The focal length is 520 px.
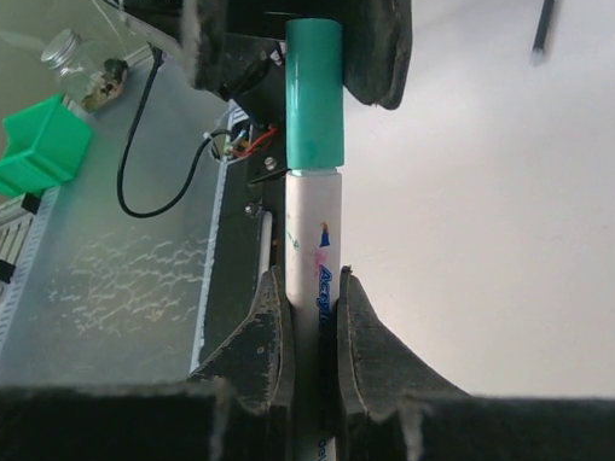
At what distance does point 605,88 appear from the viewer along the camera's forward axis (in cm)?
40.5

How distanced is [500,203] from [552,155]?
0.182 feet

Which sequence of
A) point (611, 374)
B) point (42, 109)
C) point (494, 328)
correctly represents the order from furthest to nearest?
point (42, 109), point (494, 328), point (611, 374)

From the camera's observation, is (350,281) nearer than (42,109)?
Yes

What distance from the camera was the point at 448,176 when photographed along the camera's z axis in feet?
1.461

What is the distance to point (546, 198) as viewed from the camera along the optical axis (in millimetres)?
387

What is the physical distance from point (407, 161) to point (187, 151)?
0.323 m

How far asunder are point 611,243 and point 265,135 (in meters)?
0.370

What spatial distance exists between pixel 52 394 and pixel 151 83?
865mm

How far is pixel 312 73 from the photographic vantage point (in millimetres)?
104

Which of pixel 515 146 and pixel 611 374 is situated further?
pixel 515 146

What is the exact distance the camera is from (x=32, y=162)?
777mm

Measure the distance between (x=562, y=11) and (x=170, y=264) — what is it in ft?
1.540

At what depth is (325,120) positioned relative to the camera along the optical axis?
105 millimetres

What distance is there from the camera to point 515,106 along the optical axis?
0.445 metres

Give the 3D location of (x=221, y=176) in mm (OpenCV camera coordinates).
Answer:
(-100, -63, 614)

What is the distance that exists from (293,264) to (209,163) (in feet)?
1.798

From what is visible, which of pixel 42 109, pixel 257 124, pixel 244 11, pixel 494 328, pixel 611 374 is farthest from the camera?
pixel 42 109

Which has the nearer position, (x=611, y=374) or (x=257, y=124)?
(x=611, y=374)

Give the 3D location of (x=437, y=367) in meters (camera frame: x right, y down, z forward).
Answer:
(0.093, 0.098, 0.368)

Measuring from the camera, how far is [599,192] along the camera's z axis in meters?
0.367

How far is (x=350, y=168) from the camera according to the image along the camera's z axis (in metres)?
0.514

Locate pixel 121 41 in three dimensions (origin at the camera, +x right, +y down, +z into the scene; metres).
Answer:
(-0.329, -0.335, 0.926)
